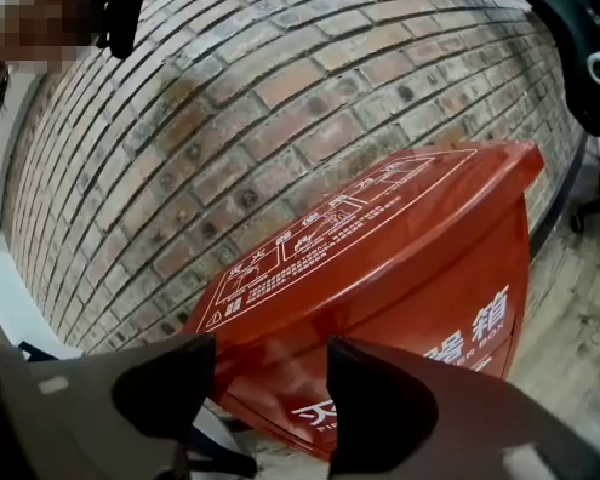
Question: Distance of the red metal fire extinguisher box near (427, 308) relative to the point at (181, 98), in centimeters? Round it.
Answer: approx. 44 cm

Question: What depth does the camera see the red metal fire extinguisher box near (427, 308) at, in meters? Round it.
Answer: approx. 0.10 m

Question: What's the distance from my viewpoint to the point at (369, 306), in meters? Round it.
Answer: approx. 0.09 m

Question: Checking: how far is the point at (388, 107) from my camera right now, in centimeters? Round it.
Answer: approx. 28 cm

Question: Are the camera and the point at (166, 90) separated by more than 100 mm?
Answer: yep

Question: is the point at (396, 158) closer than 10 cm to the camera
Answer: nope

